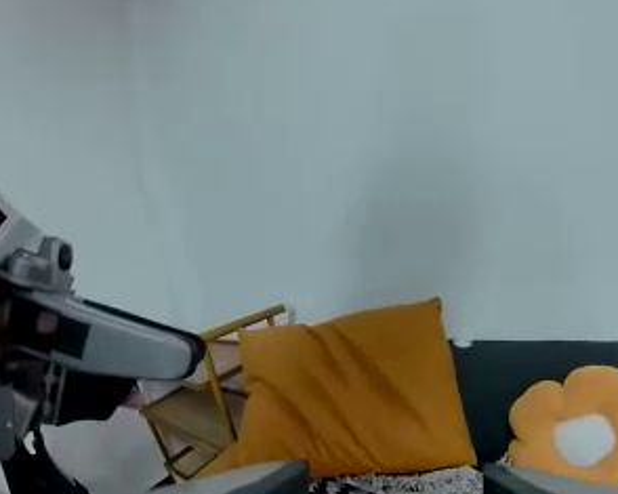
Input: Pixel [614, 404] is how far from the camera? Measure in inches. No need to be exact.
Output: ~14 inches
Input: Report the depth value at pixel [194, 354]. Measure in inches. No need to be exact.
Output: ~7 inches
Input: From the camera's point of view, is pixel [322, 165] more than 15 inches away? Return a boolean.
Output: True
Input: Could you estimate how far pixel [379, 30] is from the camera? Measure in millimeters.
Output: ~741 millimeters
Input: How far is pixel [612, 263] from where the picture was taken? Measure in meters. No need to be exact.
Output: ~0.46 meters
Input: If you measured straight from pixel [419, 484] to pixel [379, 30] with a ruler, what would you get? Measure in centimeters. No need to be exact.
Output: ~108 centimeters
